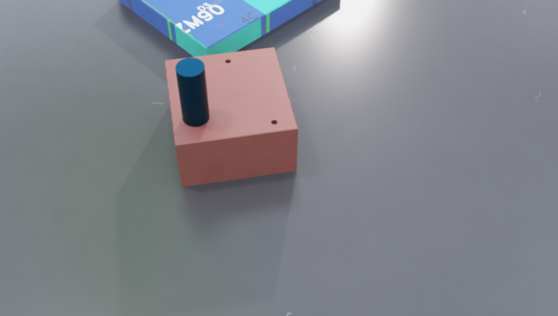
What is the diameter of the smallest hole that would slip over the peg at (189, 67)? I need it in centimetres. 2 cm
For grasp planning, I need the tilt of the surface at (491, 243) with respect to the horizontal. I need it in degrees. 0 degrees
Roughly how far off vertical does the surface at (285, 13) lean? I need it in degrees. 0 degrees
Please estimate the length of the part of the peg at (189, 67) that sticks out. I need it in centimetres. 4 cm
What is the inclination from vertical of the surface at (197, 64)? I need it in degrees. 90 degrees
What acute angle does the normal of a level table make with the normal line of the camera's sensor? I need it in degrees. 42 degrees
